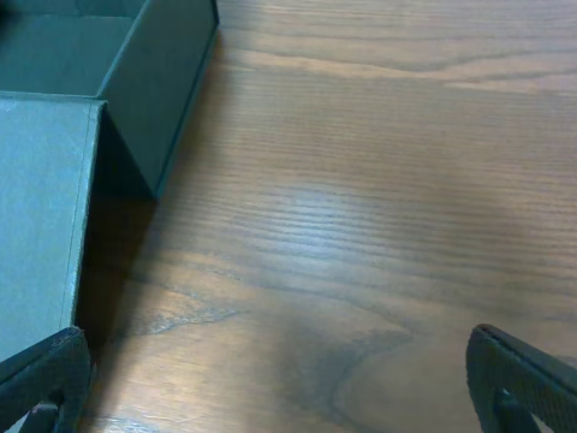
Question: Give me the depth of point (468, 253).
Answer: 21.2 cm

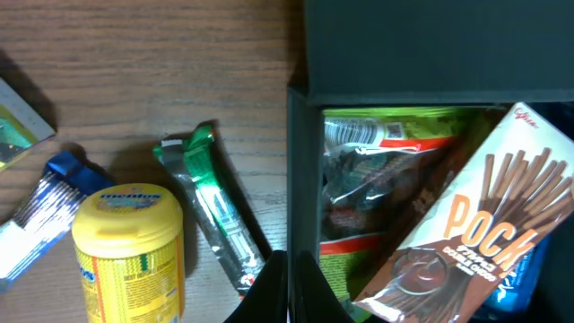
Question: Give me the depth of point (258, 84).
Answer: 18.3 cm

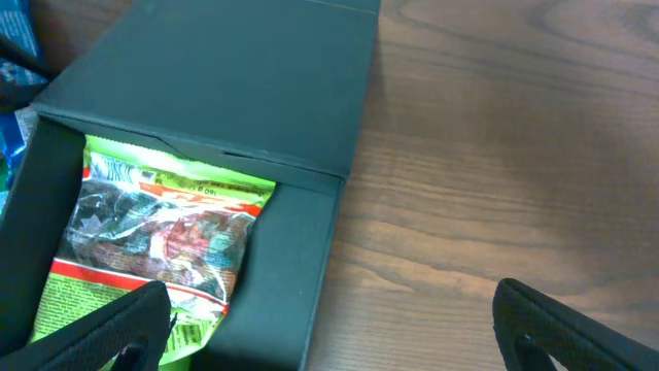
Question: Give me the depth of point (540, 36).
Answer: 30.3 cm

